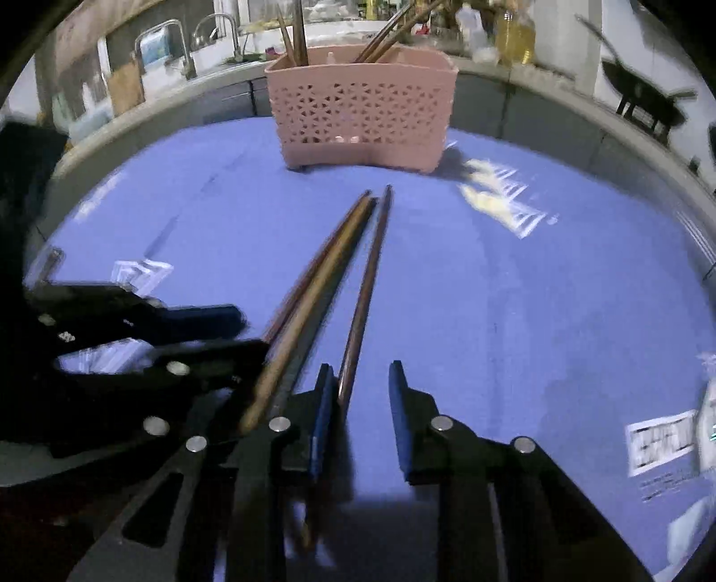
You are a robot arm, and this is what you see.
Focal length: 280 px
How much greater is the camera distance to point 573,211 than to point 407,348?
approximately 3.1 inches
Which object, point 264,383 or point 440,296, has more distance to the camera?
point 440,296
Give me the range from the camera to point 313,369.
approximately 5.2 inches
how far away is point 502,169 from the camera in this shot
approximately 10.0 inches
